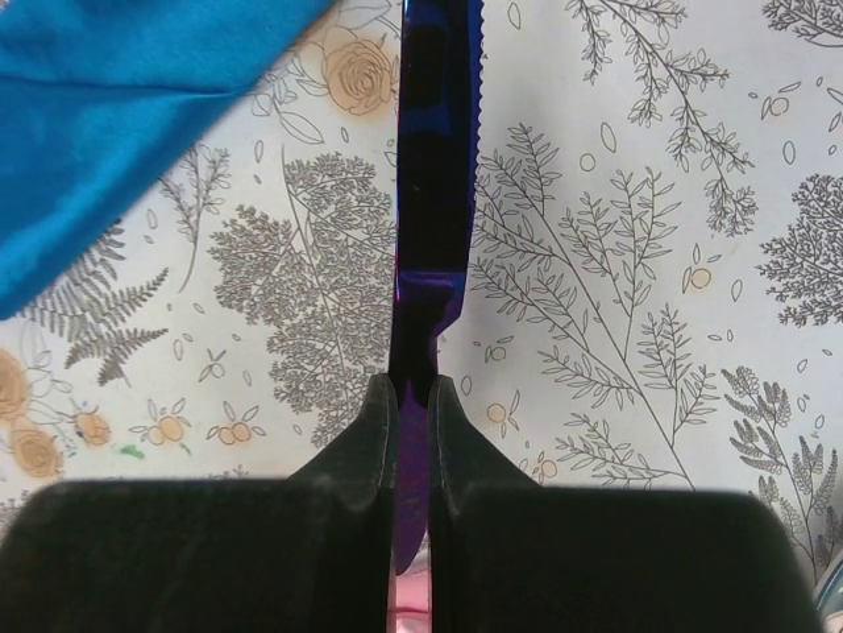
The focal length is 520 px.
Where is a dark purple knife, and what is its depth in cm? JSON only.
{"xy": [440, 36], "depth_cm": 11.3}
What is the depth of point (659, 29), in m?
0.181
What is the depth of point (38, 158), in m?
0.208
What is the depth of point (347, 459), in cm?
8.6
